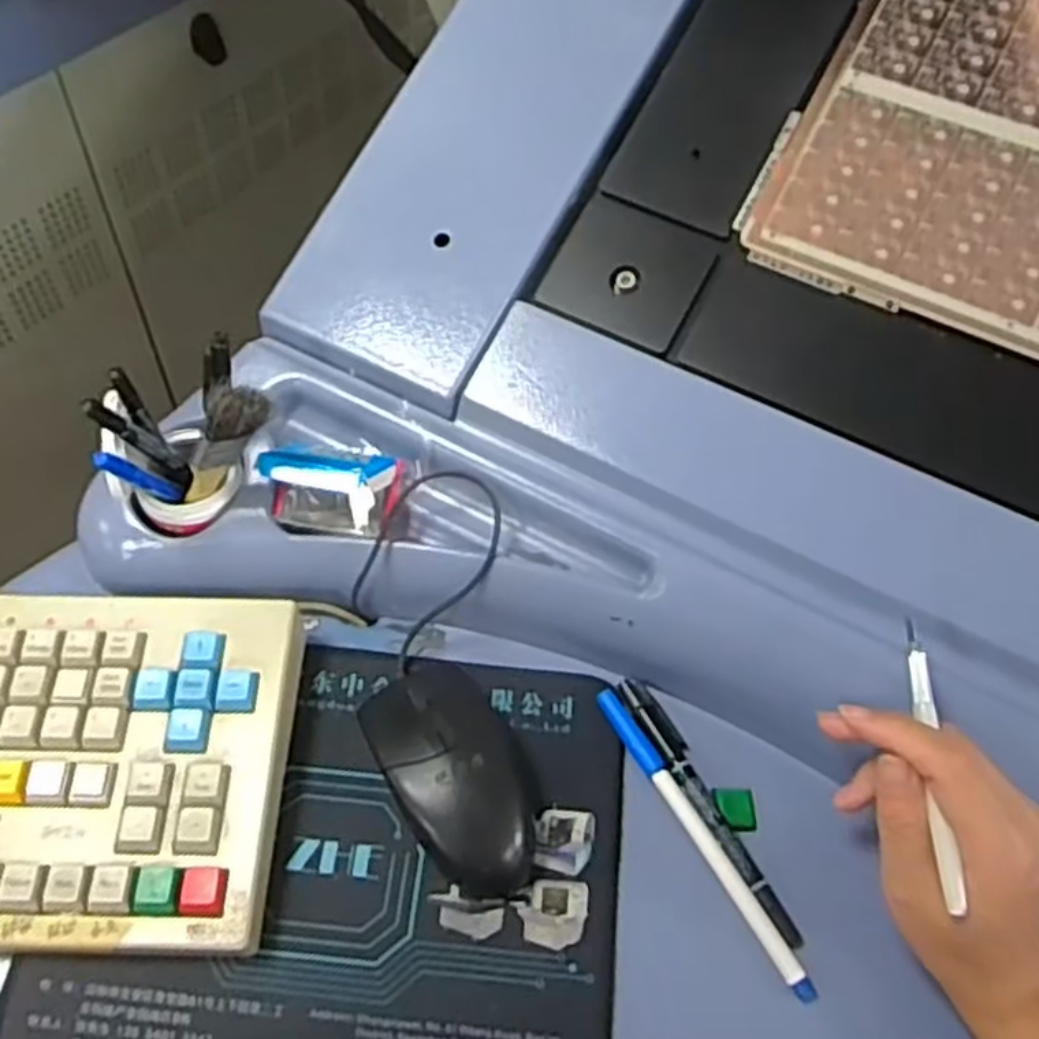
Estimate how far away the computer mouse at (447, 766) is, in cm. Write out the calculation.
Opposite edges: (401, 674), (524, 887)
Real size parallel to the image plane ≈ 11.5 cm
Size in pixels = √((524 - 401)² + (887 - 674)²) = 246 px
Focal length ≈ 960 px
Distance = focal length · real size / size in pixels = 960 · 11.5 / 246 = 44.9 cm
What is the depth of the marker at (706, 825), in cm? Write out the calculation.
Opposite edges: (605, 688), (815, 996)
Real size parallel to the image plane ≈ 17.4 cm
Size in pixels = √((815 - 605)² + (996 - 688)²) = 373 px
Distance = focal length · real size / size in pixels = 960 · 17.4 / 373 = 44.8 cm
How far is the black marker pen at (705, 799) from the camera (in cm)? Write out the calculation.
Opposite edges: (626, 677), (802, 943)
Real size parallel to the image plane ≈ 15.3 cm
Size in pixels = √((802 - 626)² + (943 - 677)²) = 319 px
Distance = focal length · real size / size in pixels = 960 · 15.3 / 319 = 46.0 cm
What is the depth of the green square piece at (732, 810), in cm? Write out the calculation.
Opposite edges: (715, 804), (754, 804)
Real size parallel to the image plane ≈ 1.9 cm
Size in pixels = 754 - 715 = 39 px
Distance = focal length · real size / size in pixels = 960 · 1.9 / 39 = 46.8 cm
